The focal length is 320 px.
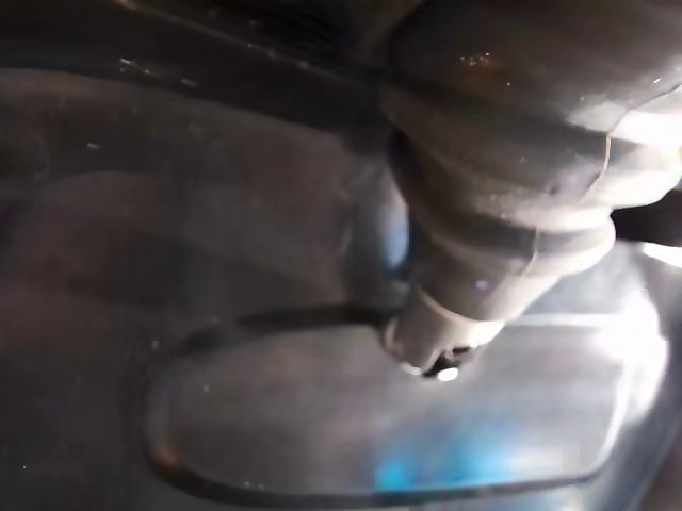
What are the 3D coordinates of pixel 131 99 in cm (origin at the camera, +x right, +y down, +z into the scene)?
(-4.7, -3.6, 6.8)

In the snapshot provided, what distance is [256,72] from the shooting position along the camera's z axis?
0.228 feet

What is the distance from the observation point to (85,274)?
72mm

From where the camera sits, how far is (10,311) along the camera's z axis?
0.07 m

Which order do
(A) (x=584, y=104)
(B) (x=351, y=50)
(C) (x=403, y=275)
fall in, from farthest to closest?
(C) (x=403, y=275) > (B) (x=351, y=50) > (A) (x=584, y=104)

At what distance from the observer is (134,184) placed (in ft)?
0.24

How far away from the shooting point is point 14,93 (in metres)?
0.06

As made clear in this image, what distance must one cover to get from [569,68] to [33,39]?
8.9 centimetres

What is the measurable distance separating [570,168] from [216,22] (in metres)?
0.07

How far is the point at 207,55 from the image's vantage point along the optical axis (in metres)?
0.07

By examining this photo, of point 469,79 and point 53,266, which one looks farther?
point 53,266

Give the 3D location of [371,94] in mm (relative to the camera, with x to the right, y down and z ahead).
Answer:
(5, -41, 77)

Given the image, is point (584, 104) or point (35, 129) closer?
point (584, 104)

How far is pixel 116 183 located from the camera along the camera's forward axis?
0.233 ft

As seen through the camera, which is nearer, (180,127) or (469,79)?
(469,79)

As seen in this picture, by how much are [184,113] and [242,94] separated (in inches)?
0.53

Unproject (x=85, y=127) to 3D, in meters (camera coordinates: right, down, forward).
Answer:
(-0.056, -0.029, 0.067)

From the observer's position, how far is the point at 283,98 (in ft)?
0.24

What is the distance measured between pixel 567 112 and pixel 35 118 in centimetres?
9.3

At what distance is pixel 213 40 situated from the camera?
0.210 ft

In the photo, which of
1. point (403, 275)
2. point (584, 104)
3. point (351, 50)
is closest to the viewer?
point (584, 104)

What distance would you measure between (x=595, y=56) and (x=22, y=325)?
108 mm
